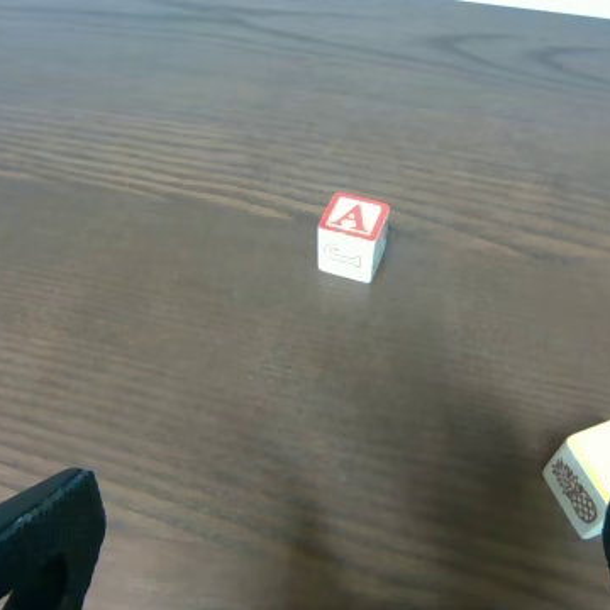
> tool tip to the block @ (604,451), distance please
The block @ (604,451) sits 14.1 centimetres from the gripper's fingertips.
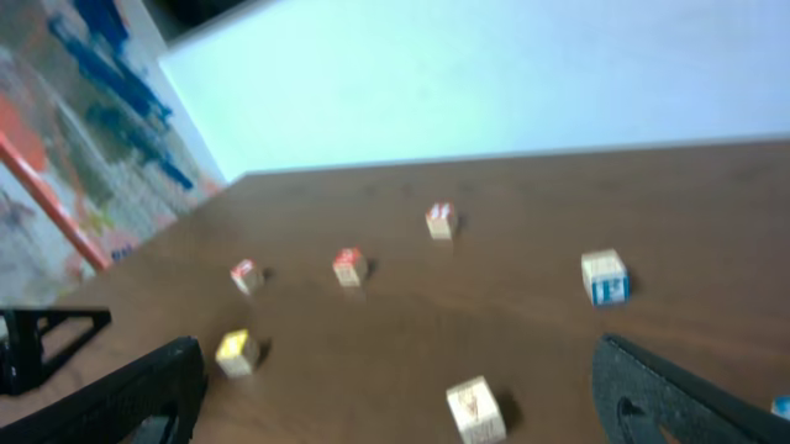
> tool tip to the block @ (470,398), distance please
The block @ (470,398) sits 22.1 centimetres from the gripper's fingertips.
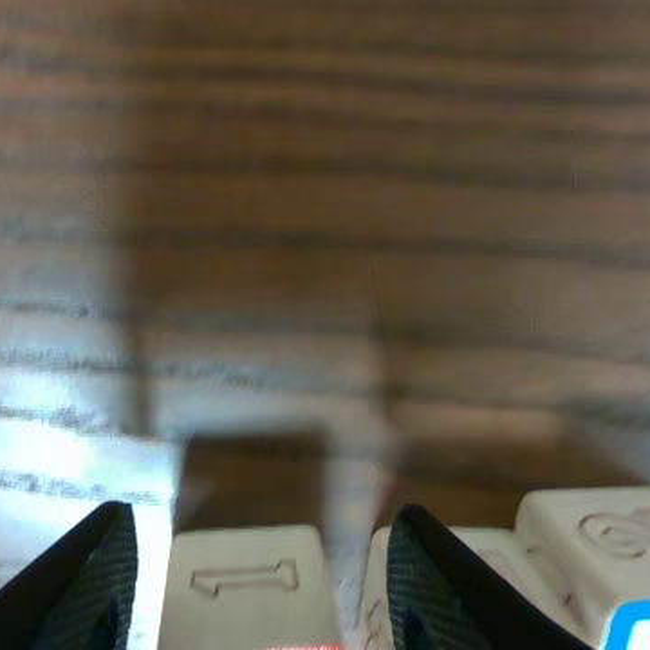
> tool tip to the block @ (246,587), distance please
The block @ (246,587) sits 1.1 centimetres from the gripper's fingertips.
